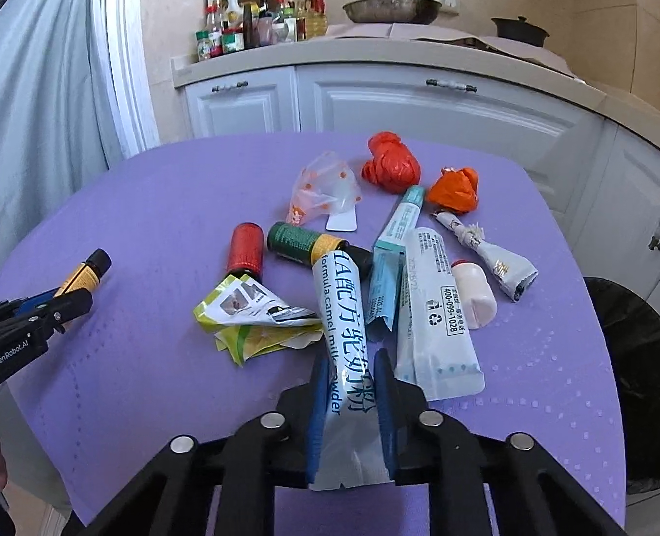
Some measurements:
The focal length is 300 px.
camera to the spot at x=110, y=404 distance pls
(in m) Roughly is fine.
around 0.12 m
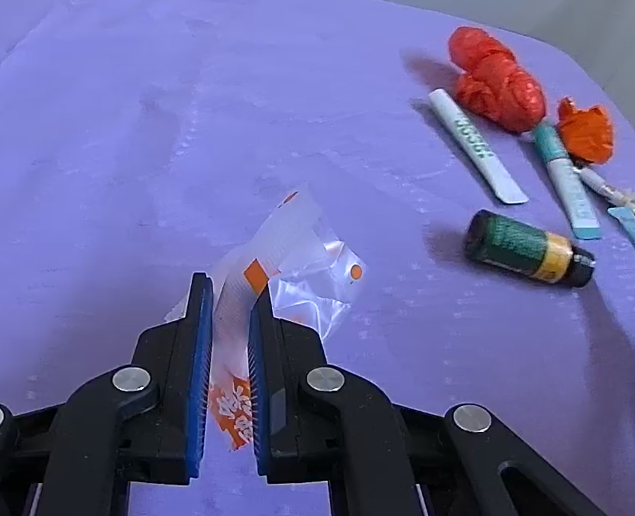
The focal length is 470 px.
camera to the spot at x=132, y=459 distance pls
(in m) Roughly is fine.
around 0.06 m
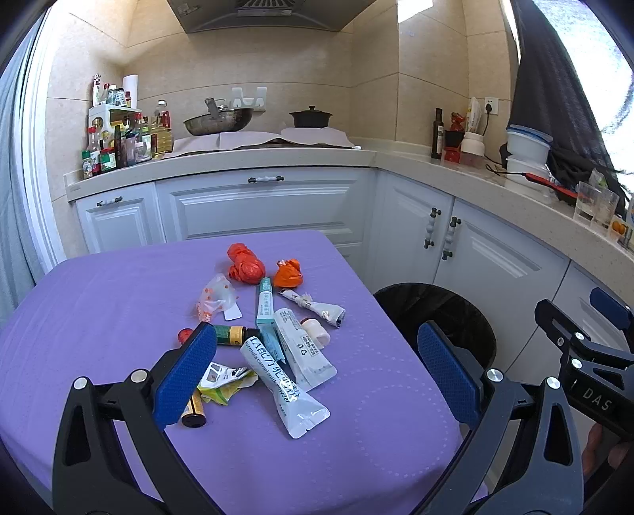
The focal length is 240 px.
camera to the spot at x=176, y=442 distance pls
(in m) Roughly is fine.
around 0.14 m
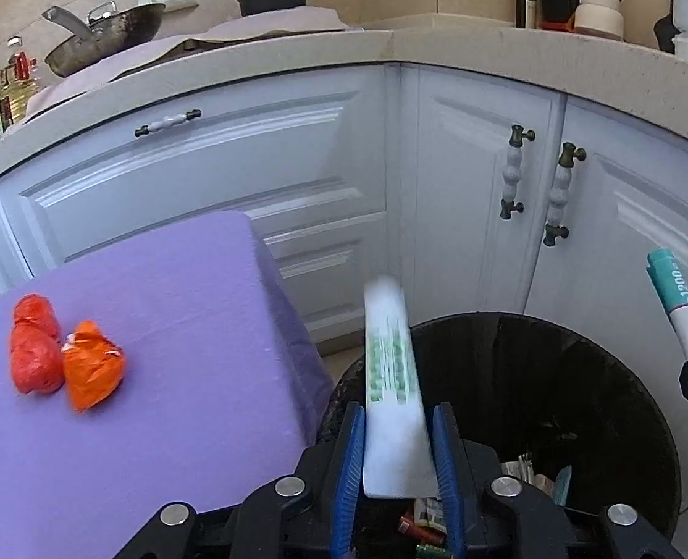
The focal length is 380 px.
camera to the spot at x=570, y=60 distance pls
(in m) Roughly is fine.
around 0.26 m
